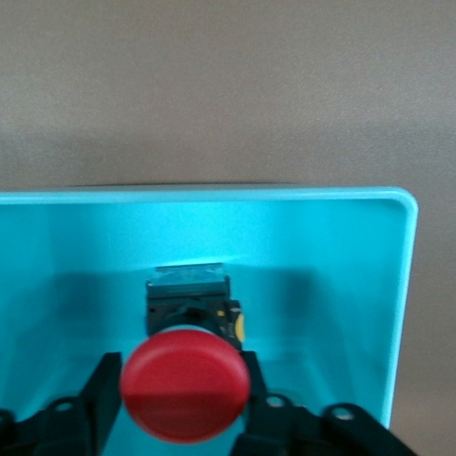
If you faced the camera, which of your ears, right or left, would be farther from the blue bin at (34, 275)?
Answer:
Left
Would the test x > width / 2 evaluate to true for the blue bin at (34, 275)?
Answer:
No
